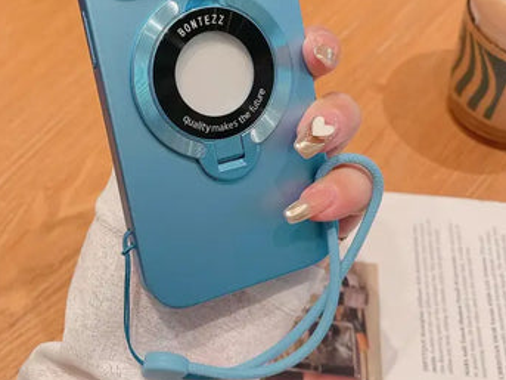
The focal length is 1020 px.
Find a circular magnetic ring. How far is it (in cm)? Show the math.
Pixel: (173, 55)
Edges: (211, 6), (213, 139)
Size in the image = sqrt((213 - 211)^2 + (139 - 6)^2) = 133 px
Physical size ≈ 4.6 cm
Depth = focal length * physical size / size in the image = 1020 * 4.6 / 133 = 35.3 cm
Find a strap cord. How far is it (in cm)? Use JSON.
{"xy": [316, 314], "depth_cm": 34.9}
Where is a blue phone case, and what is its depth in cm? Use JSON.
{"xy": [157, 158], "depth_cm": 34.5}
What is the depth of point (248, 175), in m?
0.36
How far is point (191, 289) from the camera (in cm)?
35.1
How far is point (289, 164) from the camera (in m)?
0.36
